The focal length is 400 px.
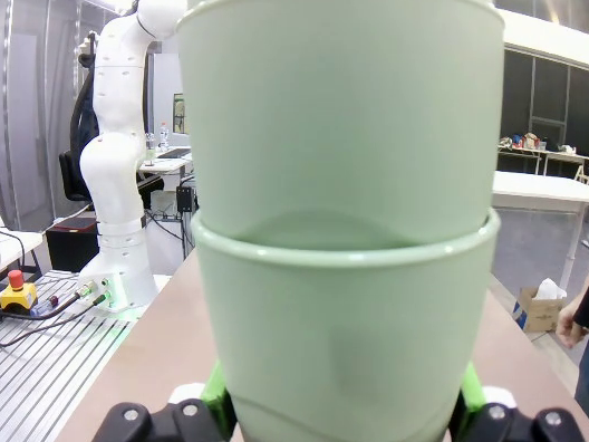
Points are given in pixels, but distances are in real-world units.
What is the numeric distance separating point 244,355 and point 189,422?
0.088ft

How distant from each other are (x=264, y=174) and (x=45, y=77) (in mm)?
4205

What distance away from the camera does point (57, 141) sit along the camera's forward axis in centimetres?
358.4

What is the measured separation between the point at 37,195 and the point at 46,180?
0.198 metres

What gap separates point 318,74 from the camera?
0.061m

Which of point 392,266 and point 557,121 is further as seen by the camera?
point 557,121

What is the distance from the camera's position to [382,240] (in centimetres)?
6.9

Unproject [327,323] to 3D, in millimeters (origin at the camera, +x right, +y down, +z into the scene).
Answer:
(6, 19, 72)

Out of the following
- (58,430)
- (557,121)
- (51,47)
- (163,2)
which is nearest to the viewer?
(58,430)

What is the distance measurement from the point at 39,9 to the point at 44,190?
1.772m

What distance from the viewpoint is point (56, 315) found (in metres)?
0.775

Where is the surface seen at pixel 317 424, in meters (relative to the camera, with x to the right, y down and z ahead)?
(0.005, 0.046, 0.082)

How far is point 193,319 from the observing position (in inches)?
23.62

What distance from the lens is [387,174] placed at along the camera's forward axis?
0.214 feet

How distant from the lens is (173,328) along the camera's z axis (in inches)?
22.42

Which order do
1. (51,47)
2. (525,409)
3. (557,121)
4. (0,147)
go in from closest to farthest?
(525,409)
(0,147)
(51,47)
(557,121)

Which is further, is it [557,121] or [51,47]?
[557,121]

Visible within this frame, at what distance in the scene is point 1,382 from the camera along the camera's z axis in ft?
1.875

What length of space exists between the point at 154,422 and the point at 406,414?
2.51 inches

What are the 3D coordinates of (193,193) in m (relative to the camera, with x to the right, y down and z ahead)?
(-0.613, -0.167, 2.385)

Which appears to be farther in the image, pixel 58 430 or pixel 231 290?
pixel 58 430

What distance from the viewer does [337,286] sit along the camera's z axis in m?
0.069

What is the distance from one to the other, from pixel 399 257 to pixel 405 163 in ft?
0.053
